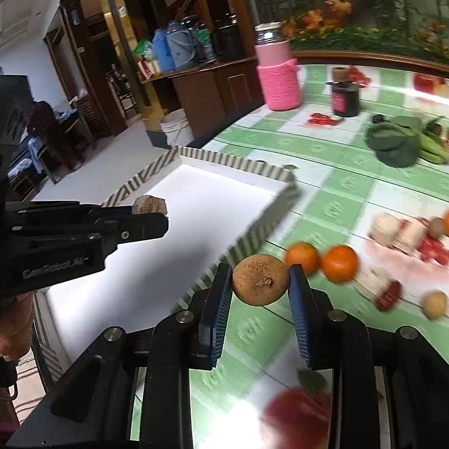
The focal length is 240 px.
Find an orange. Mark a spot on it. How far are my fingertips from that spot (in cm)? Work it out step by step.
Where the fingertips would meet: at (260, 275), depth ~ 12.9 cm
Orange: at (340, 261), depth ~ 18.2 cm
Forward = object depth - fingertip depth = 18.2 - 12.9 = 5.3 cm
Right of the fingertips ~ 6.4 cm
Down from the fingertips ~ 0.6 cm
Distance = sqrt(forward**2 + right**2 + down**2) = sqrt(5.3**2 + 6.4**2 + 0.6**2) = 8.3 cm
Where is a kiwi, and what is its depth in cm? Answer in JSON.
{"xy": [261, 277], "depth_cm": 11.1}
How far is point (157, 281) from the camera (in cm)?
22.8
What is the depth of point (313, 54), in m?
1.025
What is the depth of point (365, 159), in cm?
30.5
